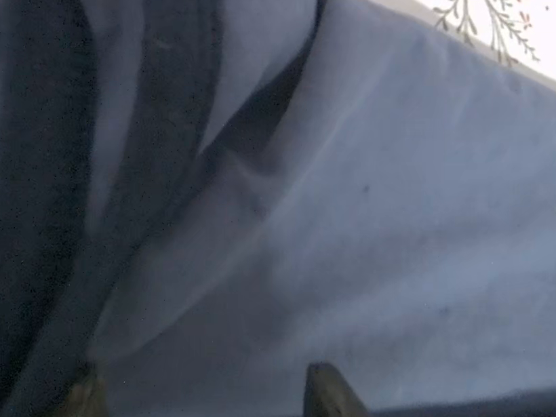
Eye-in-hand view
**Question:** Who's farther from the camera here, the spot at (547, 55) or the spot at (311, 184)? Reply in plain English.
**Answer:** My answer is the spot at (547, 55).

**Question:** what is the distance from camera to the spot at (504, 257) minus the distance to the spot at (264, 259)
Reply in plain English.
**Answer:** Roughly 33 mm.

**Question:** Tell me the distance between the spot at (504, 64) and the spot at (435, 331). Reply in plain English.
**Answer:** My estimate is 77 mm.

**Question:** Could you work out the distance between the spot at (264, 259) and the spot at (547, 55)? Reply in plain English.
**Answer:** Just about 111 mm.

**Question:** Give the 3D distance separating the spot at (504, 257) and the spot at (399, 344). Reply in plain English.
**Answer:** That's roughly 42 mm.

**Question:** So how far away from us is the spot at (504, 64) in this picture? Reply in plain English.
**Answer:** The depth is 143 mm.

